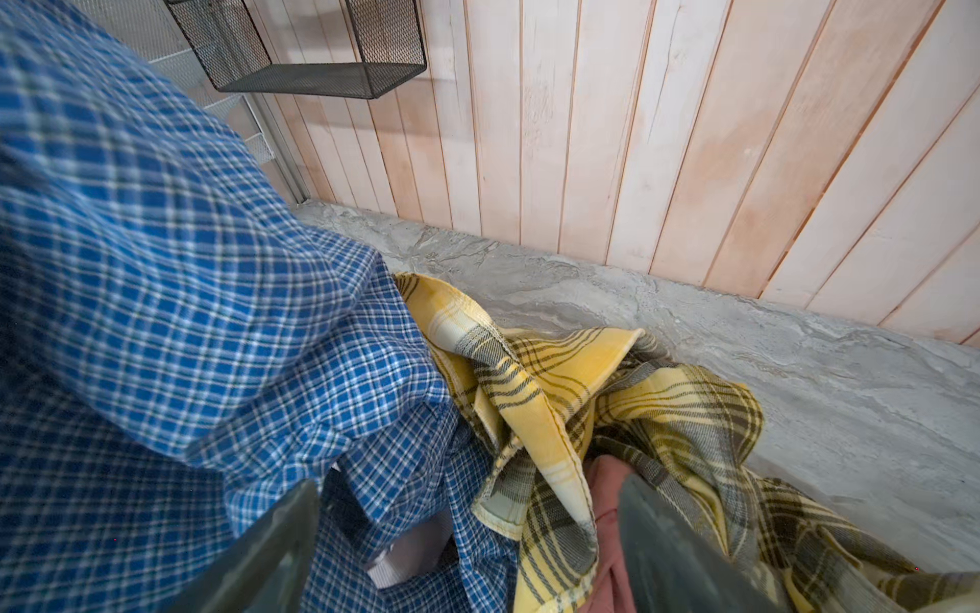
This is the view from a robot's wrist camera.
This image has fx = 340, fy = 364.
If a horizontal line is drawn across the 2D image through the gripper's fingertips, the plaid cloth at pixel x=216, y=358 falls above it.
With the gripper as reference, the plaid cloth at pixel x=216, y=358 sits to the left.
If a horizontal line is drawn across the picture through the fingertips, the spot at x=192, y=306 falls above it.
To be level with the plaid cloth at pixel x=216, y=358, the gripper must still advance 21 millimeters.
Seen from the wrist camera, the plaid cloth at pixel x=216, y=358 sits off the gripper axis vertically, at 29 millimeters up.
